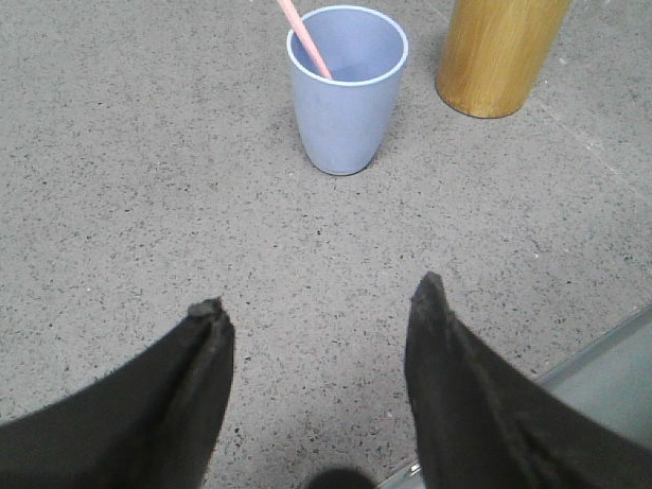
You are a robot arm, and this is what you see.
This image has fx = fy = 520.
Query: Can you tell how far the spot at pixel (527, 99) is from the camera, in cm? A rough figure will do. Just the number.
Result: 46
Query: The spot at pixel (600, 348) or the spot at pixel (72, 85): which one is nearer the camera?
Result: spot at pixel (600, 348)
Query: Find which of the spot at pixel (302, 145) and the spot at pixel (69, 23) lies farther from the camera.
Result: spot at pixel (69, 23)
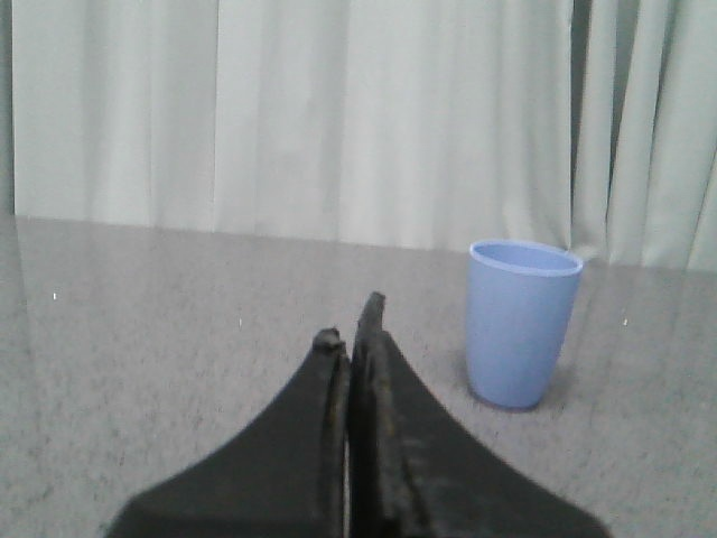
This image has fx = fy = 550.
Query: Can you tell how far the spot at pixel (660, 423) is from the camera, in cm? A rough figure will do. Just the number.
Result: 39
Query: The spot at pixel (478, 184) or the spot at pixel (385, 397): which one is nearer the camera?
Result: spot at pixel (385, 397)
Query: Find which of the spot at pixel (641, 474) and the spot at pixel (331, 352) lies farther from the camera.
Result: spot at pixel (641, 474)
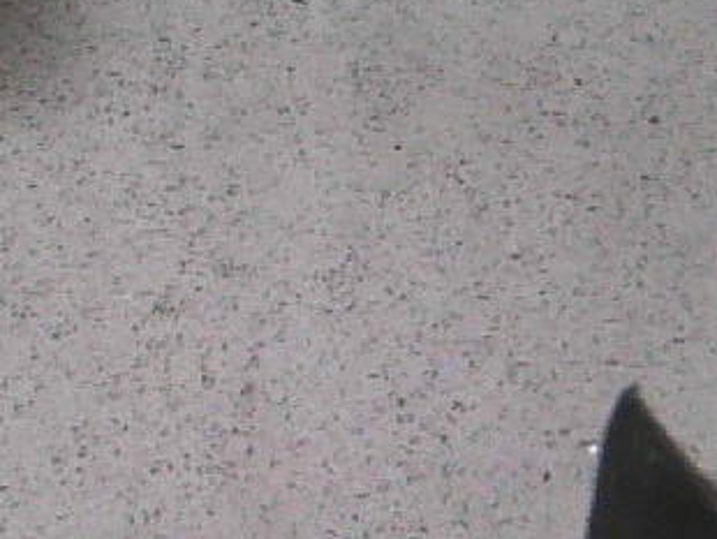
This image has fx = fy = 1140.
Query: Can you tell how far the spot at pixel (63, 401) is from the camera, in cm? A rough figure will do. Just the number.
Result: 31
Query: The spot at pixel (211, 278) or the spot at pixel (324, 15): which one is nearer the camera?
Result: spot at pixel (211, 278)
